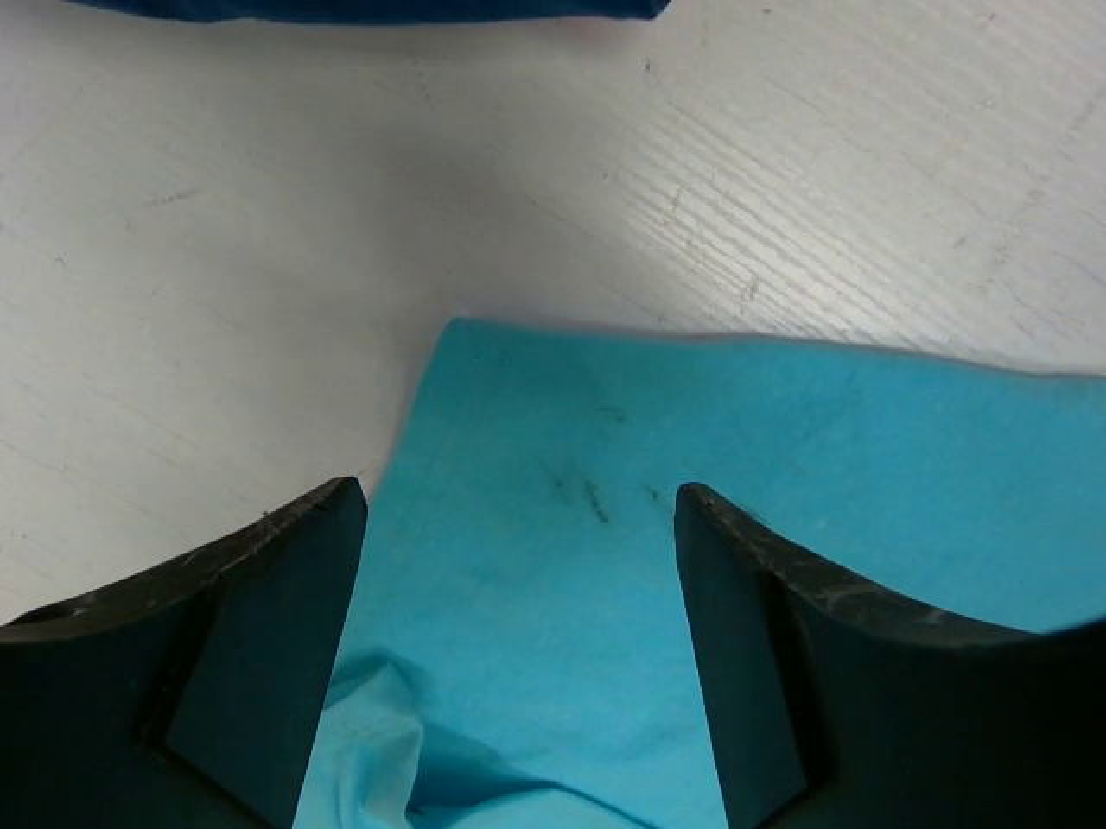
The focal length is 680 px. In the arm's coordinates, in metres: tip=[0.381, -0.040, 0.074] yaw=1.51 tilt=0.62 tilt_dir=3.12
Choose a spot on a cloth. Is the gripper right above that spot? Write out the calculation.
Cloth: at (515, 689)
Spot straight below the gripper: (528, 426)
Error right in the picture ~ -0.005 m
Error up in the picture ~ -0.096 m
Picture right, in the arm's axes = (cos(yaw), sin(yaw)) = (cos(1.51), sin(1.51)) = (0.061, 0.998)
Picture up, in the arm's axes = (-sin(yaw), cos(yaw)) = (-0.998, 0.061)
Move = error right * picture right + error up * picture up = -0.005 * (0.061, 0.998) + (-0.096) * (-0.998, 0.061) = (0.096, -0.011) m
New position = tip + move = (0.381, -0.040) + (0.096, -0.011) = (0.477, -0.051) m
Distance to move = sqrt(0.096**2 + (-0.011)**2) = 0.097 m
Lined up (within 0.02 m)? 0.097 >= 0.02, so no
